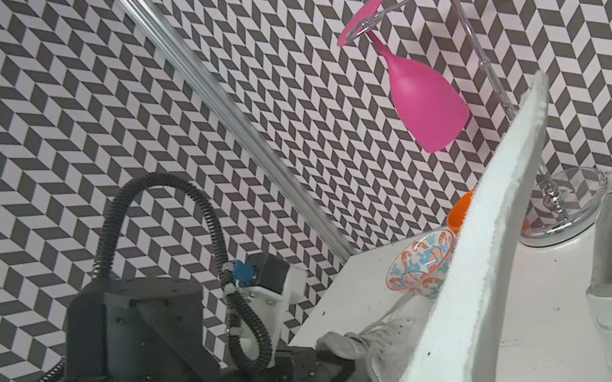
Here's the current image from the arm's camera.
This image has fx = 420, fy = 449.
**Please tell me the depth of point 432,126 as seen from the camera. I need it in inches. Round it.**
21 in

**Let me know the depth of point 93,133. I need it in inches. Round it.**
30 in

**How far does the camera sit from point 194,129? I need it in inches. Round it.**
34 in

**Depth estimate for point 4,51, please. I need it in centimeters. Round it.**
74 cm

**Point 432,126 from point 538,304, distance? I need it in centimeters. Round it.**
25 cm

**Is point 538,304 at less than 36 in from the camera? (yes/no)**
yes

